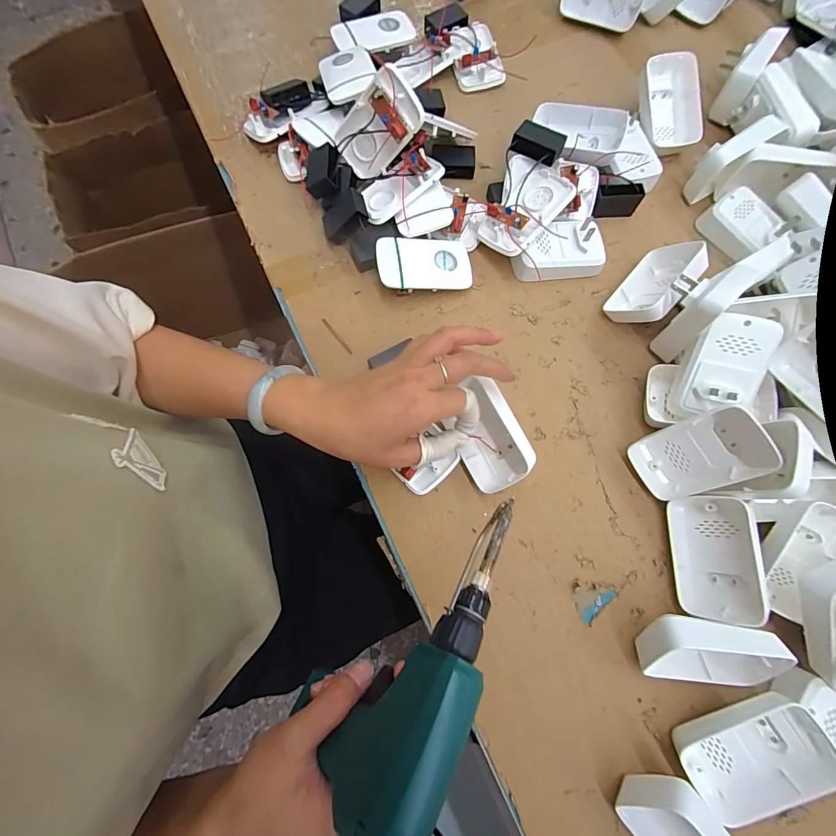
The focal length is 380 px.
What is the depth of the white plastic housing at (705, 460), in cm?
32.4
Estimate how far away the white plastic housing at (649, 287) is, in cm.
37.8
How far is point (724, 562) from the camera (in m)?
0.306
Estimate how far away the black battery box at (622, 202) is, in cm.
41.8
